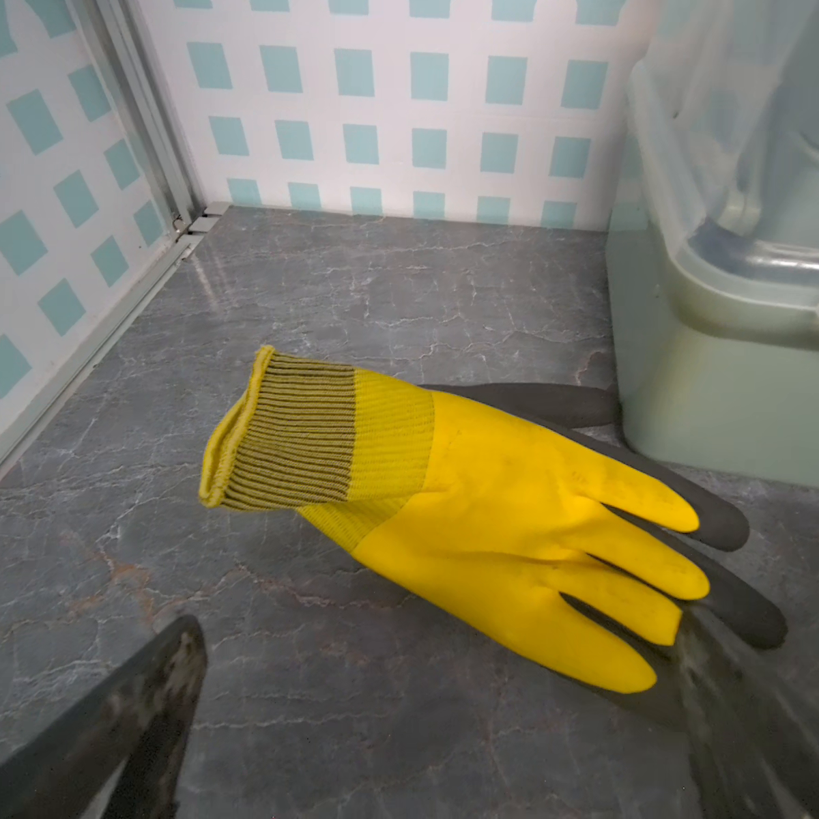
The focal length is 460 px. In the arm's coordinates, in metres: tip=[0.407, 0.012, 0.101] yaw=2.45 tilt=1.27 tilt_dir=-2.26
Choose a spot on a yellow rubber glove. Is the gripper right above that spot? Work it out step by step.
Yellow rubber glove: pixel (452, 493)
Spot straight below the gripper: (431, 752)
Error right in the picture ≈ 0.008 m
Error up in the picture ≈ 0.082 m
Picture right, in the arm's axes = (cos(yaw), sin(yaw)) = (cos(2.45), sin(2.45)) = (-0.770, 0.638)
Picture up, in the arm's axes = (-sin(yaw), cos(yaw)) = (-0.638, -0.770)
Move = error right · picture right + error up · picture up = 0.008 · (-0.770, 0.638) + 0.082 · (-0.638, -0.770) = (-0.058, -0.058) m
Target = tip + move = (0.407, 0.012) + (-0.058, -0.058) = (0.349, -0.046) m
Distance to move = √((-0.058)² + (-0.058)²) = 0.082 m
Lined up (within 0.02 m)? 0.082 ≥ 0.02, so no
